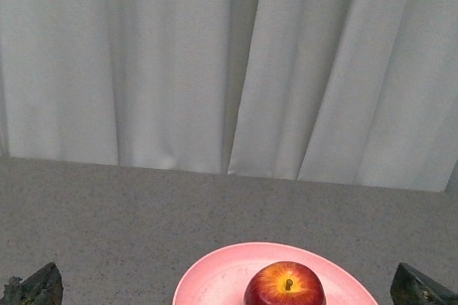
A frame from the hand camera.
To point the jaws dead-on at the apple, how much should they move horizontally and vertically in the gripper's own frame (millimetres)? Approximately 84mm to the right and 199mm down.
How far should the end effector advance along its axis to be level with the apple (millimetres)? Around 203mm forward.
